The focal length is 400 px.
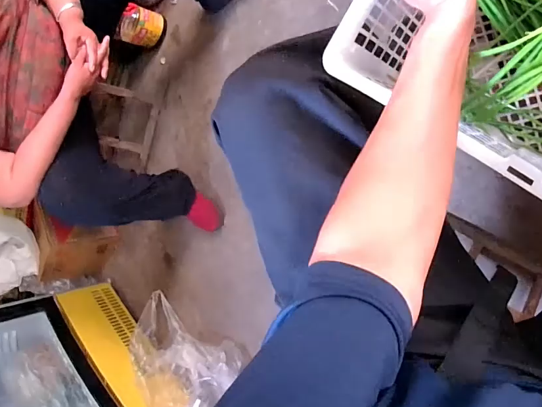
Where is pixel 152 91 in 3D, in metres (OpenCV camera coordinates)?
(-0.380, -0.322, 1.164)

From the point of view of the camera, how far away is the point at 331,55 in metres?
0.392

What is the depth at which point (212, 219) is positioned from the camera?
1.039 m

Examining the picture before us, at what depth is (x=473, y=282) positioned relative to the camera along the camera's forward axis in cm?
38.3

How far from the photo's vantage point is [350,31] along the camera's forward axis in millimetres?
386

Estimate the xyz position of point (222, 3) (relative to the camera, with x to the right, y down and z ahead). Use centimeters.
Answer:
(-16.5, -52.2, 99.6)

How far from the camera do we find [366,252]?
0.251 m

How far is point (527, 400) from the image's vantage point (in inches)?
9.36

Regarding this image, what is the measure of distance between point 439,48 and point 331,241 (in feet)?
0.562

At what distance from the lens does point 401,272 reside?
0.253 metres

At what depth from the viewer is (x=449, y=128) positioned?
0.289 m

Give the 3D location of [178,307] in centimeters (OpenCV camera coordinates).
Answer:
(-31.8, 33.1, 127.3)

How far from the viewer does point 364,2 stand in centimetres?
37.4
